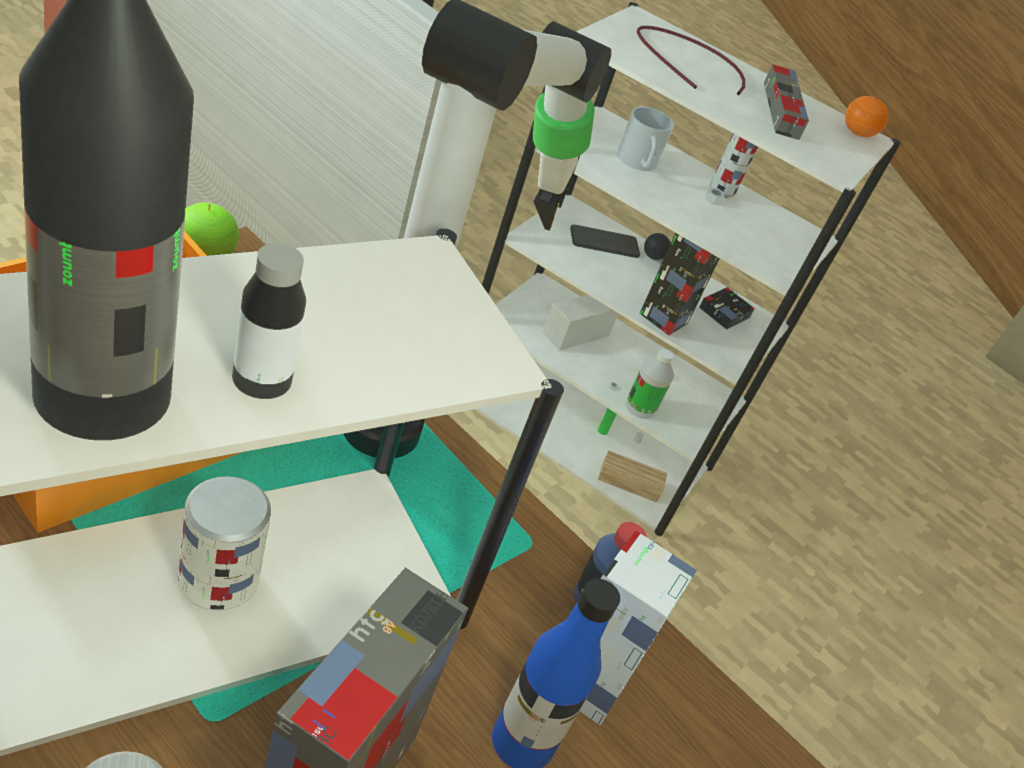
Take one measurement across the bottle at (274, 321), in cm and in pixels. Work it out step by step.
True size ≈ 4.2 cm
Edge pixels: (239, 316), (301, 325)
Size in the image = √((301 - 239)² + (325 - 316)²) = 63 px
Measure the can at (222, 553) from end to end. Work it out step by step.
True size ≈ 12.4 cm
Edge pixels: (217, 609), (231, 477)
Size in the image = √((231 - 217)² + (609 - 477)²) = 133 px
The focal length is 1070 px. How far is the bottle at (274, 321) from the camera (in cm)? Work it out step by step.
Distance = focal length × true size / size in the image = 1070 × 4.2 / 63 = 71.3 cm
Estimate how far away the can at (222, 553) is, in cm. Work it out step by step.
Distance = focal length × true size / size in the image = 1070 × 12.4 / 133 = 99.8 cm
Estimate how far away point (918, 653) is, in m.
2.247
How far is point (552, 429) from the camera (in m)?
2.436
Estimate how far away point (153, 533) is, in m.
1.035
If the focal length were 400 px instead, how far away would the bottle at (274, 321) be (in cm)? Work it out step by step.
Distance = focal length × true size / size in the image = 400 × 4.2 / 63 = 26.7 cm
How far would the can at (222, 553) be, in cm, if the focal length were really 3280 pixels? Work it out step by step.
Distance = focal length × true size / size in the image = 3280 × 12.4 / 133 = 305.8 cm
